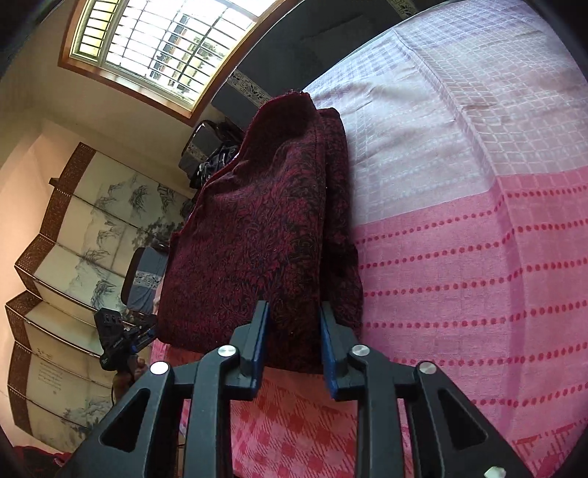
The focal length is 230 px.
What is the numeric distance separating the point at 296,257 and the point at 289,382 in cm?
10.7

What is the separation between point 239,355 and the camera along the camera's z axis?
7.9cm

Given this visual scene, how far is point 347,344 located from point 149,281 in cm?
185.8

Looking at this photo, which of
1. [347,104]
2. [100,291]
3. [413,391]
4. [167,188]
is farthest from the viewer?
[167,188]

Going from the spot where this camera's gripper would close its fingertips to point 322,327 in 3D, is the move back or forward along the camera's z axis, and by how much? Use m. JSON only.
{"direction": "back", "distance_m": 0.028}

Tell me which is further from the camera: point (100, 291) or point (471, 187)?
point (100, 291)

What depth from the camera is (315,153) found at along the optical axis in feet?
0.578

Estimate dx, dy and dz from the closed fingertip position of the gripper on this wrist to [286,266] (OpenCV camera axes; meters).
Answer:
(-0.005, -0.027, 0.005)

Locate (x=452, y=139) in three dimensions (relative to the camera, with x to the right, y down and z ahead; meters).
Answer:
(0.120, -0.083, 0.124)

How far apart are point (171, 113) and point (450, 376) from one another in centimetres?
208.3

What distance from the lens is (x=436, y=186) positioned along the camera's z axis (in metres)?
0.129

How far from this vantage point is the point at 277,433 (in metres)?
0.141

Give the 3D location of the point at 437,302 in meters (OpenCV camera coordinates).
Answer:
(0.081, 0.029, 0.105)

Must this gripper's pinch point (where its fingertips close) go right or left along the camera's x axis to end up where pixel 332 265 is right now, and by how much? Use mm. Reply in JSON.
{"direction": "right", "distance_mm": 27}

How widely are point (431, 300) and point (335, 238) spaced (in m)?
0.079

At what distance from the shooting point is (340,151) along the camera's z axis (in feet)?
0.639

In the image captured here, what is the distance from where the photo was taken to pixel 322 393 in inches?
5.38

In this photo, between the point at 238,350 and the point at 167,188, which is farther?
the point at 167,188

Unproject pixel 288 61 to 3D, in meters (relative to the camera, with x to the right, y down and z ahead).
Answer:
(-0.023, -1.012, 0.910)

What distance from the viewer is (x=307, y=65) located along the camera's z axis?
2.957ft

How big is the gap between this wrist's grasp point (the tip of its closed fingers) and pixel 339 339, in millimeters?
45

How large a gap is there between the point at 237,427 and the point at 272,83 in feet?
4.742

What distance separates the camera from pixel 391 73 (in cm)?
20.9

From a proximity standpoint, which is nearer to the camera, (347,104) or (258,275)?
(258,275)

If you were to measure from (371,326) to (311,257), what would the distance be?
0.196 feet

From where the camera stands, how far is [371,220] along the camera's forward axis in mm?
167

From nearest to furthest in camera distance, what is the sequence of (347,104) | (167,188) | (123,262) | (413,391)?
1. (413,391)
2. (347,104)
3. (123,262)
4. (167,188)
